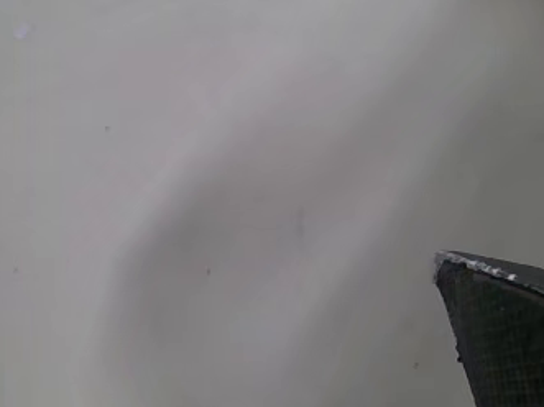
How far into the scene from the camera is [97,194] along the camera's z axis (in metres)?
0.163

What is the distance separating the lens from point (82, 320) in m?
0.152

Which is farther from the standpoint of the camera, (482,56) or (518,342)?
(482,56)

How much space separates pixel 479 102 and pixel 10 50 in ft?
0.443

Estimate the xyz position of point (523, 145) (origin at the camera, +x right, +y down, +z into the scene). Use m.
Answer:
(0.048, -0.011, 0.136)

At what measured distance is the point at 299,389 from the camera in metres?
0.130

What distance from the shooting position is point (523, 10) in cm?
14.5

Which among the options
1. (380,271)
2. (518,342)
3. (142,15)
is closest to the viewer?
(518,342)

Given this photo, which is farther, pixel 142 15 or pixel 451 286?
pixel 142 15

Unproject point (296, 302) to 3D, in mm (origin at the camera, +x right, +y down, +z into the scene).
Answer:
(5, 21, 137)

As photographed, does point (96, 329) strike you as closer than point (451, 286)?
No

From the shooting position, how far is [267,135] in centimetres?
15.4

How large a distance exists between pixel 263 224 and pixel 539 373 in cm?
7.5

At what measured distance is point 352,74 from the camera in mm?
152

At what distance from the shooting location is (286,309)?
13.8 centimetres

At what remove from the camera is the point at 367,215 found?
140mm

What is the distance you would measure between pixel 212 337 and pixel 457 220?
55mm

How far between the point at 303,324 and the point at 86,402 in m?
0.054

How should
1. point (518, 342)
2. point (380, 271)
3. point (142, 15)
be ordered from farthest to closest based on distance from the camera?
point (142, 15) > point (380, 271) > point (518, 342)

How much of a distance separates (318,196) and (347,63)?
33mm

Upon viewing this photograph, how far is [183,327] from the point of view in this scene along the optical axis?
144mm

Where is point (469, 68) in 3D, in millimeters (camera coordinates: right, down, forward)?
(40, -28, 145)
